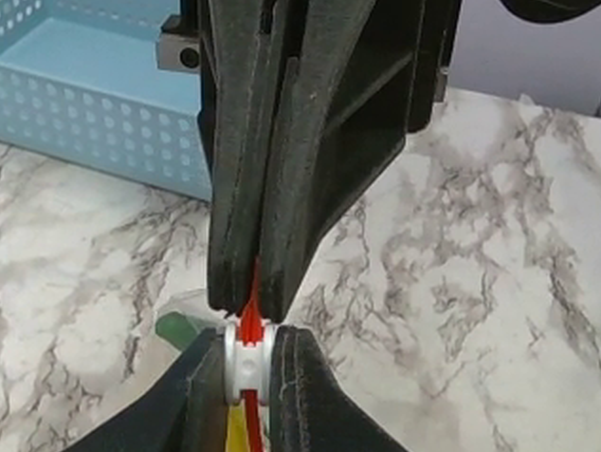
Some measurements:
the spot at (531, 276) camera range = 54.1 centimeters.
farther from viewpoint the spot at (230, 33) vs the spot at (499, 369) = The spot at (499, 369).
point-to-point distance the spot at (531, 276)–the spot at (12, 414) = 36.2 centimeters.
farther of the spot at (539, 451) and the spot at (385, 272) = The spot at (385, 272).
range to the spot at (12, 414) = 41.5 centimeters.
the spot at (586, 10) camera range = 26.2 centimeters.
